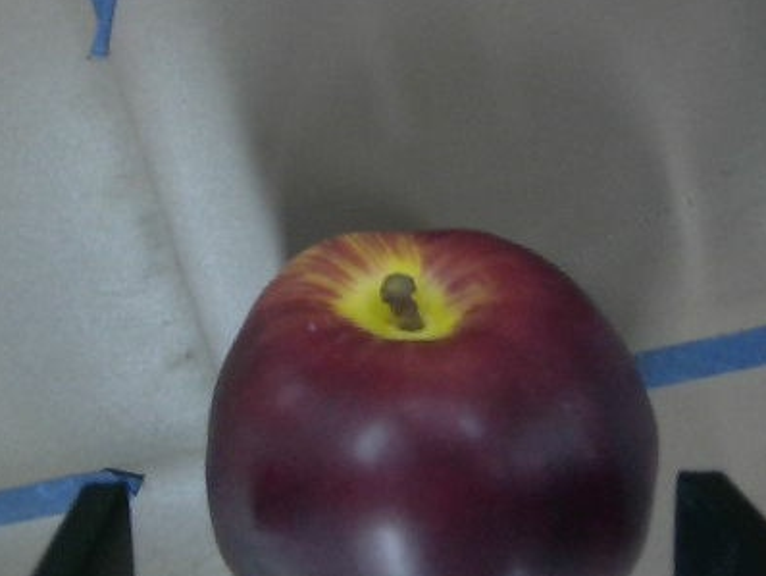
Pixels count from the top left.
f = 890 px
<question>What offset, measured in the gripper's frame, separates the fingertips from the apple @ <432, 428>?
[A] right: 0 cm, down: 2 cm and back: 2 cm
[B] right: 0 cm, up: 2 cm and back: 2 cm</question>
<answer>B</answer>
